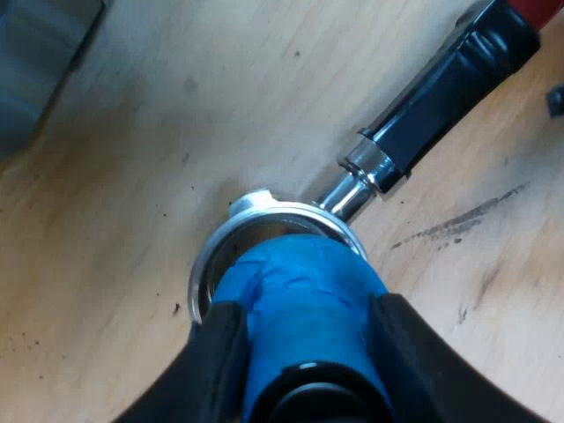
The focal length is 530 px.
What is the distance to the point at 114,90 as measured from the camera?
7.71 inches

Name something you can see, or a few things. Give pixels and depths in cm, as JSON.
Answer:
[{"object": "wooden worktop", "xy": [159, 115], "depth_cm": 19.9}, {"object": "blue tamper", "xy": [300, 282], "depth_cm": 13.1}]

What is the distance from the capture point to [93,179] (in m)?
0.196

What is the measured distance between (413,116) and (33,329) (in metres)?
0.157

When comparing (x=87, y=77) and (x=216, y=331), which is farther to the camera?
(x=87, y=77)

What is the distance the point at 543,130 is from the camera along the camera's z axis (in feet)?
0.740

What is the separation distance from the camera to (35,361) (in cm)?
19.4

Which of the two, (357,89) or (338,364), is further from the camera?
(357,89)

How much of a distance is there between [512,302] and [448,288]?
0.029m

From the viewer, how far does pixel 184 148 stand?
201 millimetres

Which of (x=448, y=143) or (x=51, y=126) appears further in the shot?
(x=448, y=143)

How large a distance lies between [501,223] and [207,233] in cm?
12.1

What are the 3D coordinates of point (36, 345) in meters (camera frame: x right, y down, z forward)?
(-0.091, 0.044, 0.194)

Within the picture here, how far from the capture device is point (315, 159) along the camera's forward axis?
209mm

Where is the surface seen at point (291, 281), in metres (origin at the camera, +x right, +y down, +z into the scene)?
(0.001, 0.014, 0.131)

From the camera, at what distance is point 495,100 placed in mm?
222

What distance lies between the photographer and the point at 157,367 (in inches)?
7.94

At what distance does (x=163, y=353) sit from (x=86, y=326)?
29mm
